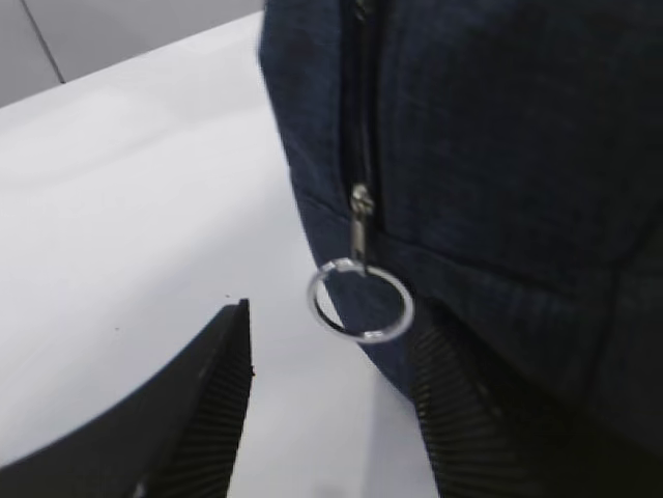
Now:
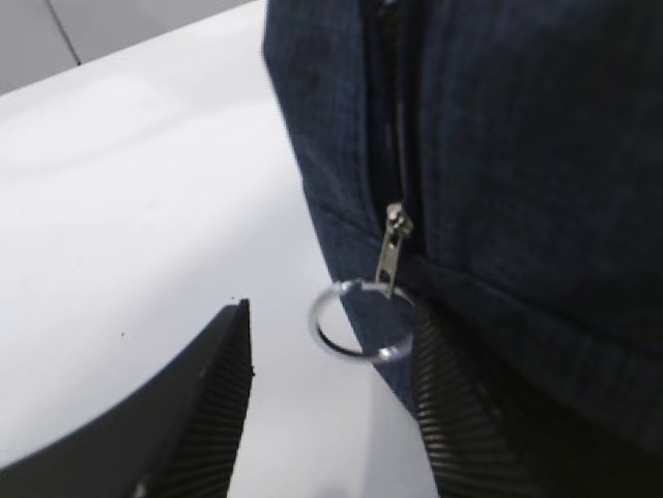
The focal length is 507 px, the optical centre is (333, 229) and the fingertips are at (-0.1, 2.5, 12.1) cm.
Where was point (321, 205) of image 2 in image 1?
[303, 190]
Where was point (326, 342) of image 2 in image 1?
[325, 320]
